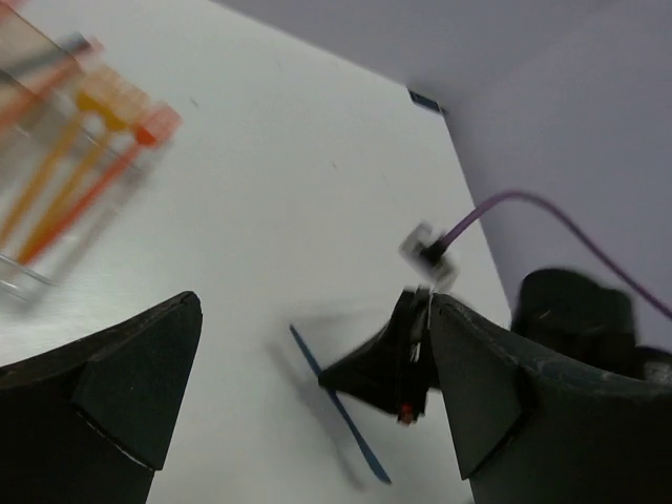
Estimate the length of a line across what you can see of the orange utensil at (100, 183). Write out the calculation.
Real span ~ 16.8 cm
Opposite edges: (22, 262), (173, 111)
Apparent span = sqrt((173 - 22)**2 + (262 - 111)**2) = 214 px
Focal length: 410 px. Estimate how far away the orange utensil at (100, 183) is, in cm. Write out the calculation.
Distance from the camera = focal length * real span / apparent span = 410 * 16.8 / 214 = 32.2 cm
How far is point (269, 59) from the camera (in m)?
0.565
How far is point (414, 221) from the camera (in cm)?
67.5
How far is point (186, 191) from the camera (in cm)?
41.2
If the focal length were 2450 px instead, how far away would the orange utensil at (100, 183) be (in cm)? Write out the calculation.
Distance from the camera = focal length * real span / apparent span = 2450 * 16.8 / 214 = 192.3 cm
